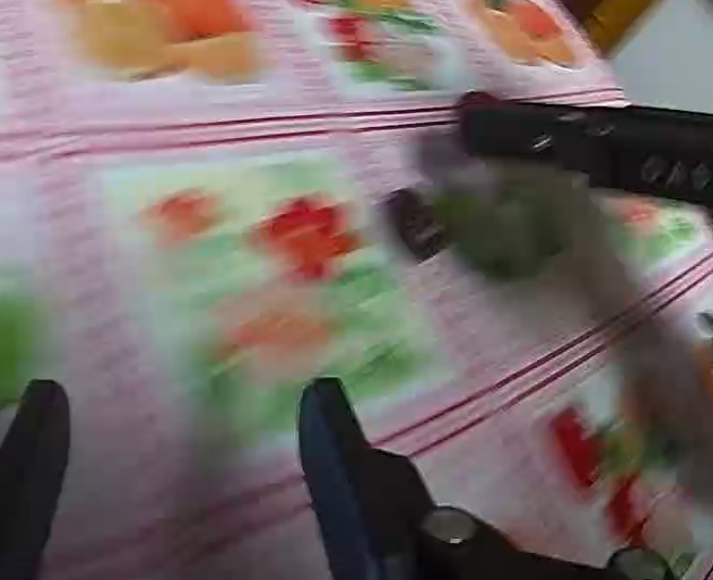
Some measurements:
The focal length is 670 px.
What is the depth value of the surface at (358, 118)? No need to be exact. Reply in plain English. It's roughly 24cm from the lens.
How much farther into the scene does the surface at (46, 95) lie than the surface at (390, 495)? No need to be exact. Reply in plain English. Something like 8cm.
distance from camera to the surface at (298, 47)? No need to be exact. Reply in plain English. Its depth is about 25cm.
Let me know the depth of the surface at (8, 269). No need to be exact. Reply in plain English. Estimated at 15cm.
Depth check: which is nearer the camera, the surface at (574, 51) or the surface at (550, 292)? Reply in plain English. The surface at (550, 292) is the nearer one.
